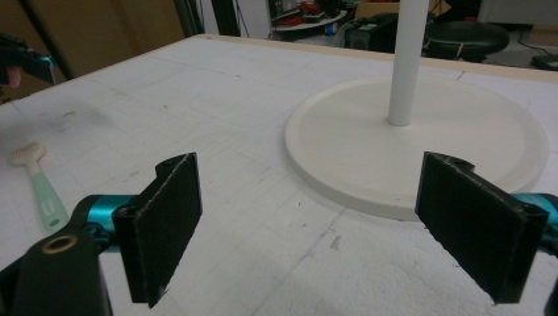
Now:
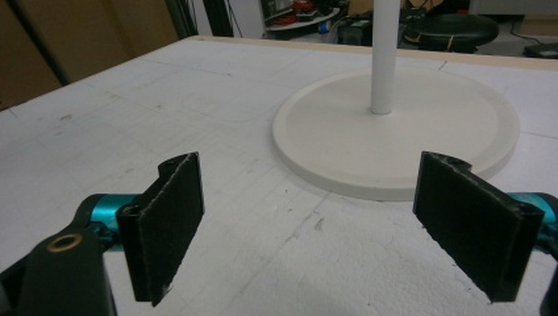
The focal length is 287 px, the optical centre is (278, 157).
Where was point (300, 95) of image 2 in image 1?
[313, 101]
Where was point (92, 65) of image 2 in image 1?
[97, 59]
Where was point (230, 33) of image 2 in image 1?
[237, 32]
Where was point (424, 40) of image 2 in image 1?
[433, 46]
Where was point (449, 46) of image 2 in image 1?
[458, 54]
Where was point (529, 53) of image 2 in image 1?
[537, 63]
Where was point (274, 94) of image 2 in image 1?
[285, 98]
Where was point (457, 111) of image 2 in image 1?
[479, 125]
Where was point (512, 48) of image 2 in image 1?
[520, 57]
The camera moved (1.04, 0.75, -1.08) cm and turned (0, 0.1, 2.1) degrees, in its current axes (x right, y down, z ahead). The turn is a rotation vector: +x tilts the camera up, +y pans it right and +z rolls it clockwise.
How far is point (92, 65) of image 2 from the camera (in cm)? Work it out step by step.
Same point in image 1: (97, 59)
Lens distortion: small
With the camera's turn undone = (97, 59) rotated by (0, -0.1, -2.1) degrees = (93, 66)
Disparity in x = 93 - 92 = 1 px, too small to triangulate
Depth by eye ≈ 126.9 cm
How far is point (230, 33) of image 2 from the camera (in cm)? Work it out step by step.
Same point in image 1: (237, 32)
Lens distortion: small
With the camera's turn undone = (237, 32) rotated by (0, -0.1, -2.1) degrees = (232, 34)
Disparity in x = 232 - 230 = 2 px, too small to triangulate
Depth by eye ≈ 133.4 cm
